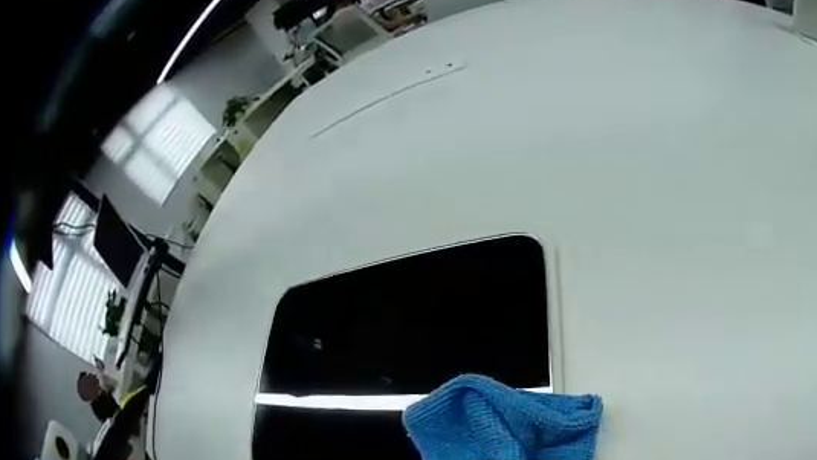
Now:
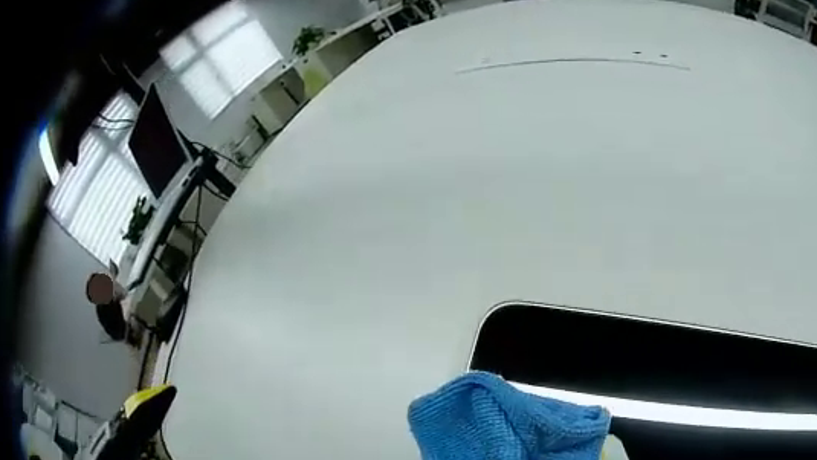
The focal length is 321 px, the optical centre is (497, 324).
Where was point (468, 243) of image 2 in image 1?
[280, 263]
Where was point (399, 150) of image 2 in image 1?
[264, 214]
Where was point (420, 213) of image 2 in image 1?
[266, 253]
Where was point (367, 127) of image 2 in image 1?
[253, 200]
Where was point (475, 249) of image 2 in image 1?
[283, 265]
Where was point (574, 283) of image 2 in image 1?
[317, 266]
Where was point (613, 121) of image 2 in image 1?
[374, 144]
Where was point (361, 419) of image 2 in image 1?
[235, 378]
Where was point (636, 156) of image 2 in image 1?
[375, 166]
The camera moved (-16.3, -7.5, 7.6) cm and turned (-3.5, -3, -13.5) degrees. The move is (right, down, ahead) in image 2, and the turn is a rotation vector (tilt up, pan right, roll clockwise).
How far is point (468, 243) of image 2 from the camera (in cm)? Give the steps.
In image 1: (280, 263)
Lens distortion: too large to triangulate
Depth by eye ≈ 19.3 cm
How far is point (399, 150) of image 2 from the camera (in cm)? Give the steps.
In image 1: (264, 214)
Lens distortion: too large to triangulate
Depth by eye ≈ 26.5 cm
